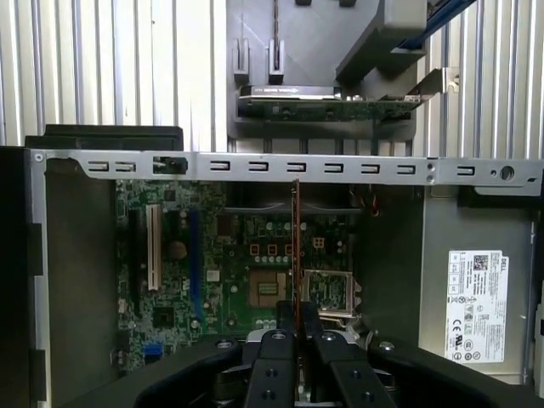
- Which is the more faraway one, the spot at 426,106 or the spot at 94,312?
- The spot at 426,106.
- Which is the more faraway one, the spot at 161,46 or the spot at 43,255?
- The spot at 161,46.
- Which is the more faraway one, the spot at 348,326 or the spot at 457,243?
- The spot at 348,326.
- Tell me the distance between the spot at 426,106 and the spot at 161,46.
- 11.6 inches.
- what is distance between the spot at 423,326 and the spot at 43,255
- 9.6 inches.
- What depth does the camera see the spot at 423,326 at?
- 8.8 inches.
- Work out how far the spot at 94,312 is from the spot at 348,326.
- 10.2 inches.
